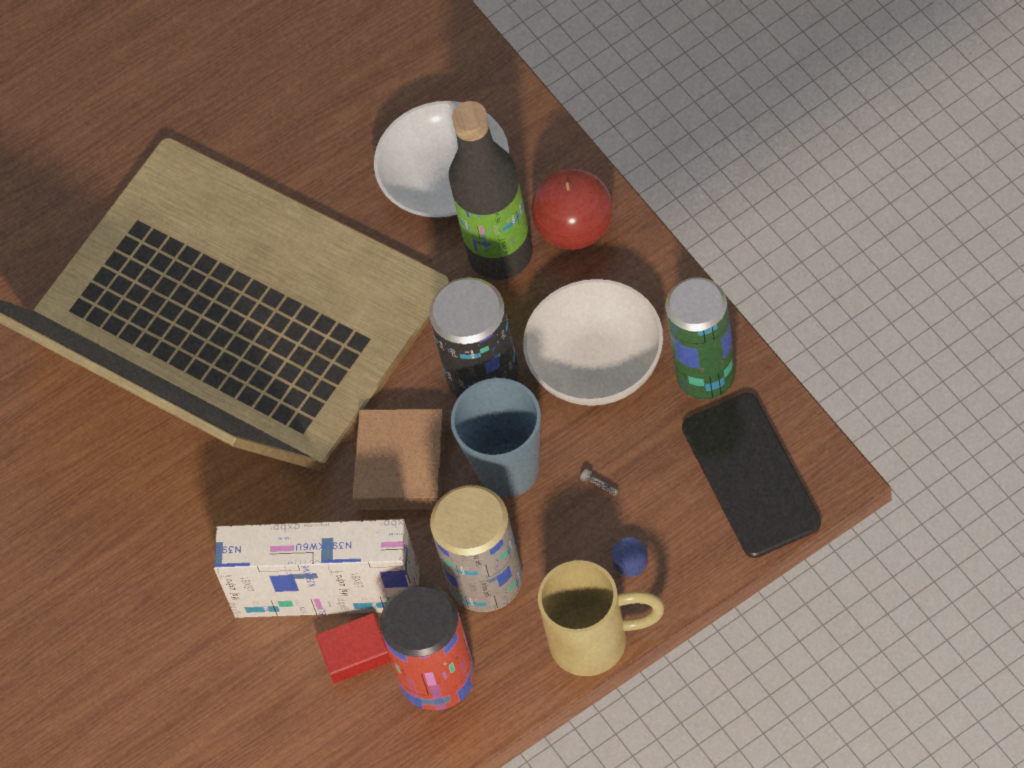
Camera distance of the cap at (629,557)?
~10.2 ft
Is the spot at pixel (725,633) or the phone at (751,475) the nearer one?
the phone at (751,475)
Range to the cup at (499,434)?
~10.4 ft
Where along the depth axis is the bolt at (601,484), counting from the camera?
~10.3 ft
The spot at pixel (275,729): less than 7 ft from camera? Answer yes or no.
no
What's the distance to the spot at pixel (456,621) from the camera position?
~9.8 ft
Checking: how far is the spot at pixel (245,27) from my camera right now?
~11.3 ft
